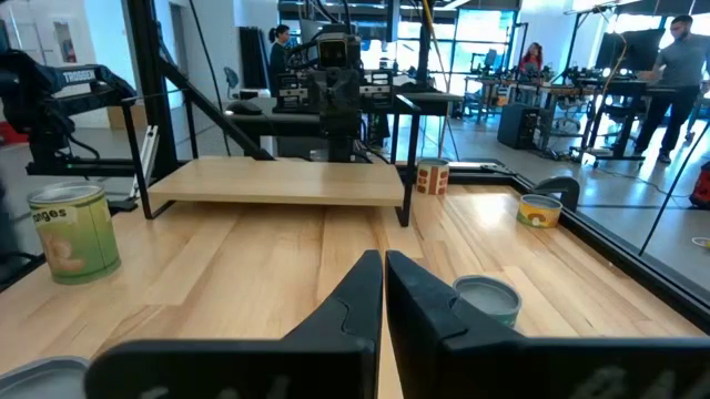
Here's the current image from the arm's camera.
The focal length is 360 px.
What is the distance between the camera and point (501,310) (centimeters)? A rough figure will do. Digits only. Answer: 34
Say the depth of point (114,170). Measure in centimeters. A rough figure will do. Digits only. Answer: 74
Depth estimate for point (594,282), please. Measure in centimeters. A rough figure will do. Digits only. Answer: 44
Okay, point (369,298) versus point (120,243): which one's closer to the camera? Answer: point (369,298)
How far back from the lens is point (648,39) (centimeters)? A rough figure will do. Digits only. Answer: 365
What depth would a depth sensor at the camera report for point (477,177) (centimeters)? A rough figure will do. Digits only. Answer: 78
